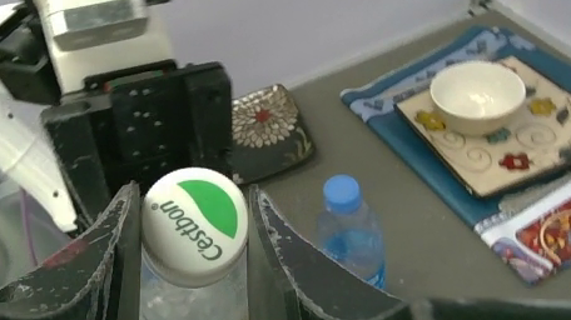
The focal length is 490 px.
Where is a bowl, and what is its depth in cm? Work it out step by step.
Pixel: (478, 96)
Endpoints: (439, 115), (518, 75)
Size in the image = sqrt((518 - 439)^2 + (115 - 75)^2) = 89 px
Actual size: about 12.0 cm
Distance = focal length * actual size / size in the image = 490 * 12.0 / 89 = 66.1 cm
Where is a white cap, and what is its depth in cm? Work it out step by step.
Pixel: (194, 209)
Endpoints: (143, 227), (247, 227)
Size in the image = 247 - 143 = 104 px
Actual size: about 2.6 cm
Distance = focal length * actual size / size in the image = 490 * 2.6 / 104 = 12.2 cm
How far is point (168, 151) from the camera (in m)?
0.265
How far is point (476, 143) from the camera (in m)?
0.682
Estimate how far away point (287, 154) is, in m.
0.767
